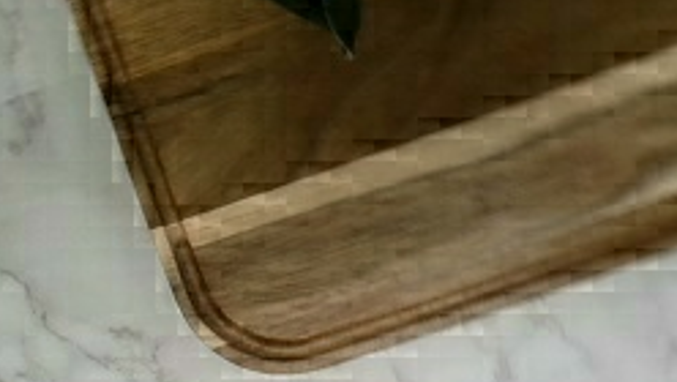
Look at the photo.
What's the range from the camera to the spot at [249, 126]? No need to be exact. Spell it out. four hundred thirteen millimetres
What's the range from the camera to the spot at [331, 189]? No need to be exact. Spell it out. four hundred seven millimetres
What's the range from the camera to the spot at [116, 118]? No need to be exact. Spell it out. four hundred nineteen millimetres
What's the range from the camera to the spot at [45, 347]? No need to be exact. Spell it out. four hundred twenty-five millimetres
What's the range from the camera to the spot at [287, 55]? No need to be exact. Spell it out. four hundred fourteen millimetres
